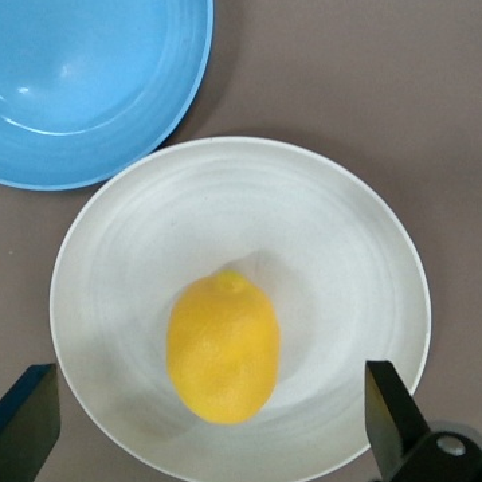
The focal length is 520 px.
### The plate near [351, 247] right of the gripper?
Yes.

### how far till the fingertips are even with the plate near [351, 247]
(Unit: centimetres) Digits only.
14

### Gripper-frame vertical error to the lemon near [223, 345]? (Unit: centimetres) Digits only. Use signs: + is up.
-3

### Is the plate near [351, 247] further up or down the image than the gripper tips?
Up.

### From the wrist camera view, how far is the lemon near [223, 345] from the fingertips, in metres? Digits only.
0.10

